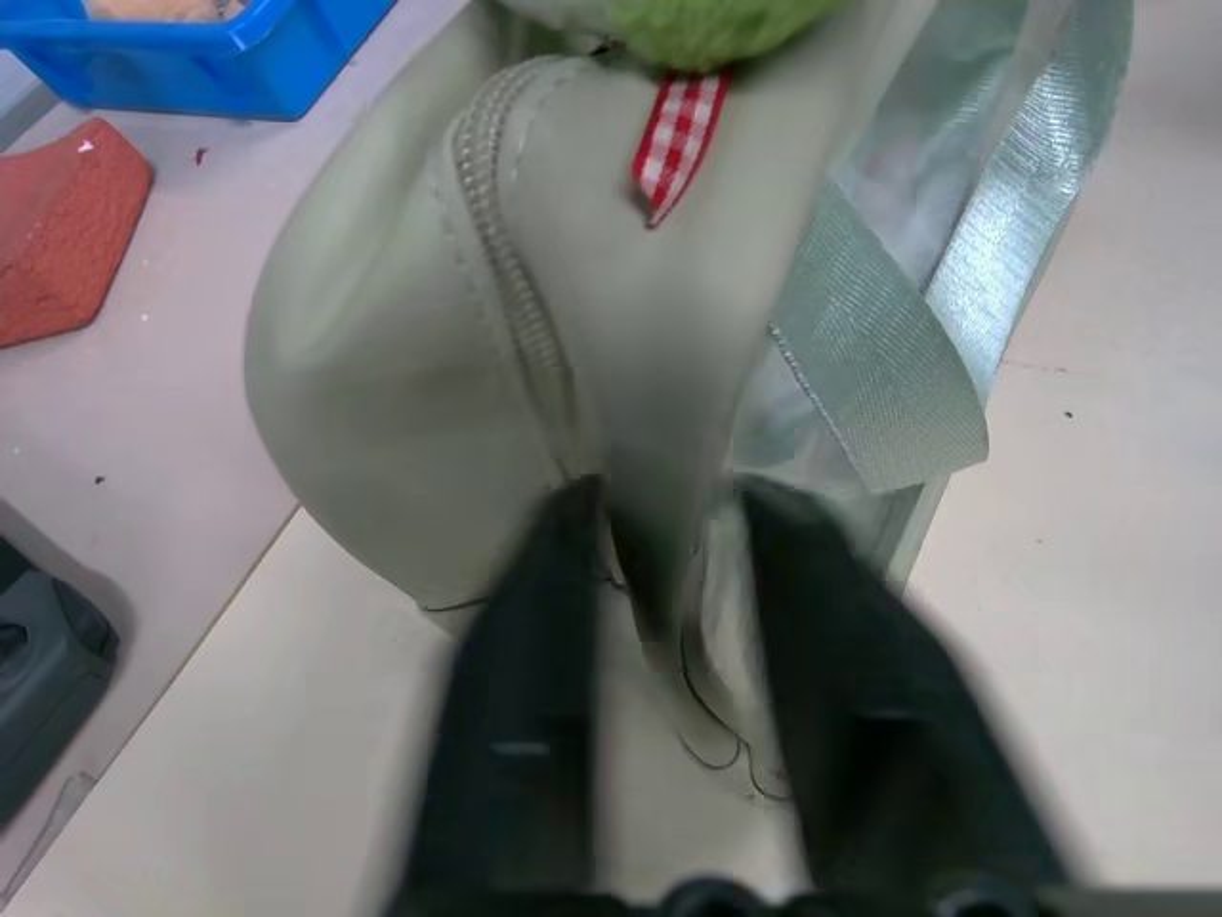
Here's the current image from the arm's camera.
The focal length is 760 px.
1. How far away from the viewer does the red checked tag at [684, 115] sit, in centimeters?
8.2 centimeters
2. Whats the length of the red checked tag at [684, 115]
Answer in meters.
0.016 meters
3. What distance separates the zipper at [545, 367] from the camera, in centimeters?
9.9 centimeters
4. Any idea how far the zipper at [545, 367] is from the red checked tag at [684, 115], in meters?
0.035 meters
